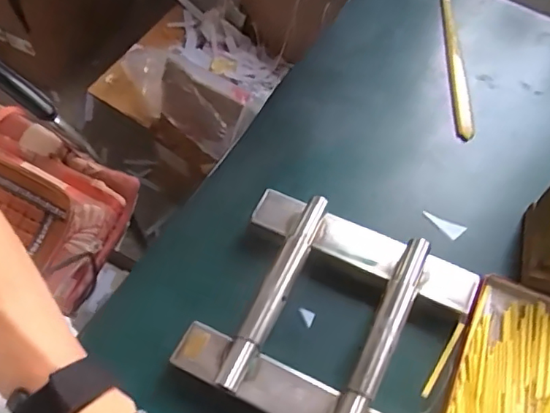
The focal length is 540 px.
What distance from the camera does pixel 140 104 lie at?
1.100 m

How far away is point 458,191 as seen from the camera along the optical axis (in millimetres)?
527

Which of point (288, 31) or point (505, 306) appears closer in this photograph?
point (505, 306)

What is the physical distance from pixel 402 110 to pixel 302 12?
64.8 centimetres

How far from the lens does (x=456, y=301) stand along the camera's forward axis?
1.469 feet

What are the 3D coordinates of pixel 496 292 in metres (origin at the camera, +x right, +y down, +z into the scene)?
(0.193, 0.075, 0.471)

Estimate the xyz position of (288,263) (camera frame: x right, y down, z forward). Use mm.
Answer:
(11, 46, 435)

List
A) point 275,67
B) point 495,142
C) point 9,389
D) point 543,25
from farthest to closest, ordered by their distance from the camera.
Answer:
point 275,67 > point 543,25 > point 495,142 > point 9,389

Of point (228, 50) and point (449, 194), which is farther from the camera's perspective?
point (228, 50)

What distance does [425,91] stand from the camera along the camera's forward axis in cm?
58.2

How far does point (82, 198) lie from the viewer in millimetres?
732

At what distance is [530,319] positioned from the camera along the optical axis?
0.458 metres

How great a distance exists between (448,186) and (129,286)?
0.316 meters

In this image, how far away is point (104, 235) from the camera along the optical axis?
75.5 centimetres

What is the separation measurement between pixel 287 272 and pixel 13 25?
1.136 m

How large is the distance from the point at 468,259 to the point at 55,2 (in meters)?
1.359

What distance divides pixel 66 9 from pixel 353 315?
133.3 cm

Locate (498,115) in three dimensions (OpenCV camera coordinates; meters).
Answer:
(0.236, -0.095, 0.580)

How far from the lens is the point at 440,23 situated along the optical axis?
64.4cm

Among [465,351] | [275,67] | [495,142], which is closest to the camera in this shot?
[465,351]

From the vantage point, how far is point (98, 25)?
4.804 feet

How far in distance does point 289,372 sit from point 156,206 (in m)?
0.978
